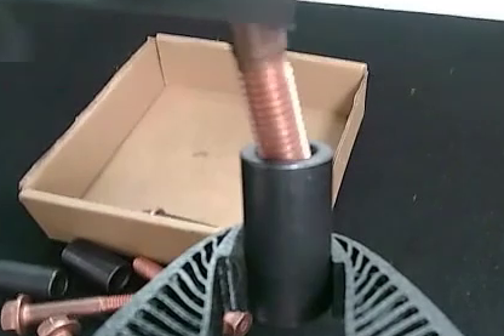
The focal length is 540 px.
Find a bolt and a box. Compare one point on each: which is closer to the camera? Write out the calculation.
Bolt: at (271, 106), depth ~ 10.8 cm
Box: at (196, 141), depth ~ 37.8 cm
Comparison: 10.8 < 37.8
Closer to the camera: bolt
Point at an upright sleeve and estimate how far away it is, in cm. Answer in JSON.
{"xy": [282, 227], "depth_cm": 11.3}
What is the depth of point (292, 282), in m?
0.117
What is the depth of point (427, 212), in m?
0.334
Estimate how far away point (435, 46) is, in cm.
46.8
